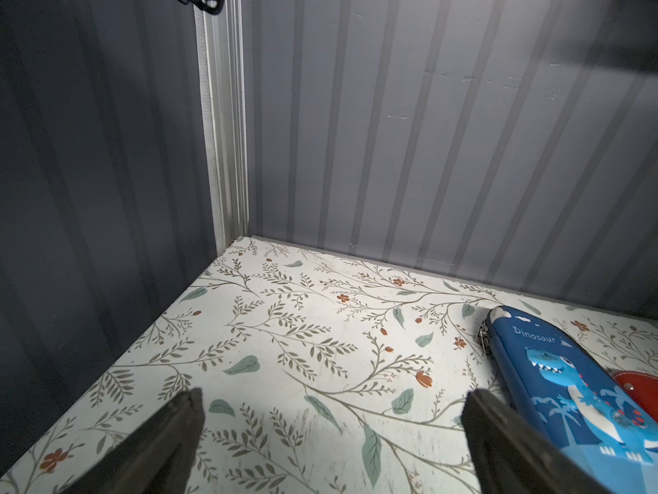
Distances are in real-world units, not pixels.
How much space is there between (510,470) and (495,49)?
391 mm

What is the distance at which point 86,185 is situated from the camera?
0.239 metres

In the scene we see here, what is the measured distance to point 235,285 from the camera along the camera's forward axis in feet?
1.147

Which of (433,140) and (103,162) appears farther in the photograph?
(433,140)

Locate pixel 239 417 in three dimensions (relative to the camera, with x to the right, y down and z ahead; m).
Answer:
(-0.072, 0.128, 0.222)

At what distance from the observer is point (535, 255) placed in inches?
16.43

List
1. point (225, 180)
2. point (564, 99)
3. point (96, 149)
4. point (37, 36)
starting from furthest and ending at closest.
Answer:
point (225, 180) → point (564, 99) → point (96, 149) → point (37, 36)

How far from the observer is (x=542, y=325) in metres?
0.308

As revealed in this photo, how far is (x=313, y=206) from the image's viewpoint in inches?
17.77

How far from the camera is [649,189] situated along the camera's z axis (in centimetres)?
35.1

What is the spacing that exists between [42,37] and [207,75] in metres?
0.190

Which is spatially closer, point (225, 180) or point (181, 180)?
point (181, 180)

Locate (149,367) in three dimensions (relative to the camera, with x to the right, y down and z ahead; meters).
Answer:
(-0.161, 0.101, 0.248)

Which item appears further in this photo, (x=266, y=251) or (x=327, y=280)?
(x=266, y=251)

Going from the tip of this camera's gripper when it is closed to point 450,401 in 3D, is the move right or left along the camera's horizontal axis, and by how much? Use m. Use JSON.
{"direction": "right", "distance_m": 0.111}

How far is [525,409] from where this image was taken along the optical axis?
0.229 metres

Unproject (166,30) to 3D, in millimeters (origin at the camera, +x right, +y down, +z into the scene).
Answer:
(-174, -216, 295)

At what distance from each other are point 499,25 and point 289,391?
1.382 feet

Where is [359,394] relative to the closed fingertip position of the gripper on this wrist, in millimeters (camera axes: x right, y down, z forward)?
(27, 74, 155)

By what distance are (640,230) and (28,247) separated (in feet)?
2.189

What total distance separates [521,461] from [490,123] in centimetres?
38.1

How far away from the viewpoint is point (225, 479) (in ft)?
0.618

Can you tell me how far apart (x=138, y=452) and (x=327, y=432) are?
184mm

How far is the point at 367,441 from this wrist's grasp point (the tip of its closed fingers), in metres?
0.158

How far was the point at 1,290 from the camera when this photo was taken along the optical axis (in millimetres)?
193

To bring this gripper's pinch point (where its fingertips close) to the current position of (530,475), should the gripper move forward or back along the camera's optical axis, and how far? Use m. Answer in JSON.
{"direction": "back", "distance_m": 0.031}

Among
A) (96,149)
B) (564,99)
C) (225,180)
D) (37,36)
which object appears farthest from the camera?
(225,180)
